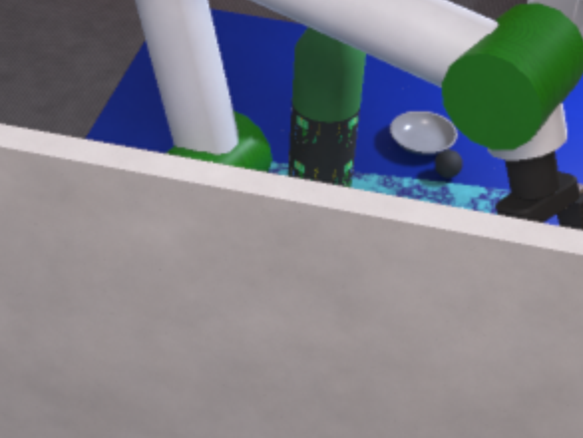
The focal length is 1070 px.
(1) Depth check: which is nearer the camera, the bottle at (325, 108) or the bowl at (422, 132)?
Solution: the bottle
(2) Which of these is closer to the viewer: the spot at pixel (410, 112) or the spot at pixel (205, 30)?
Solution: the spot at pixel (205, 30)
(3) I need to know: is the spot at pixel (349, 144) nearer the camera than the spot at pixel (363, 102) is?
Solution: yep
